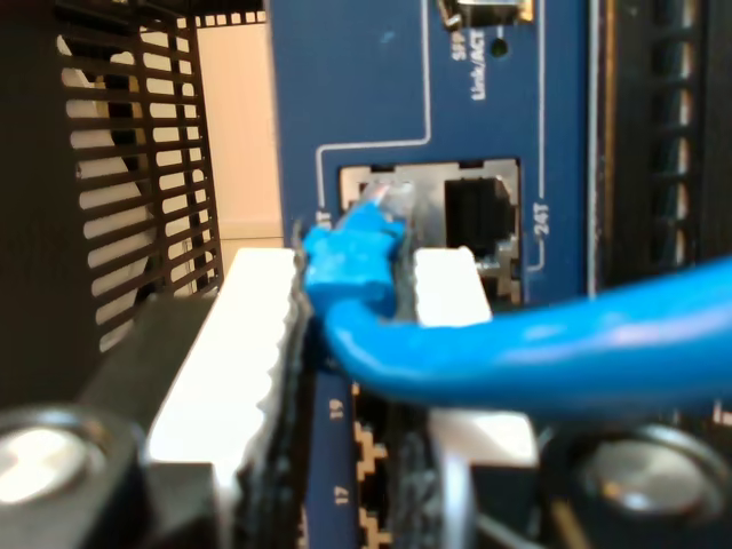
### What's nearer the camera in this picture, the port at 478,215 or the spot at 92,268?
The port at 478,215.

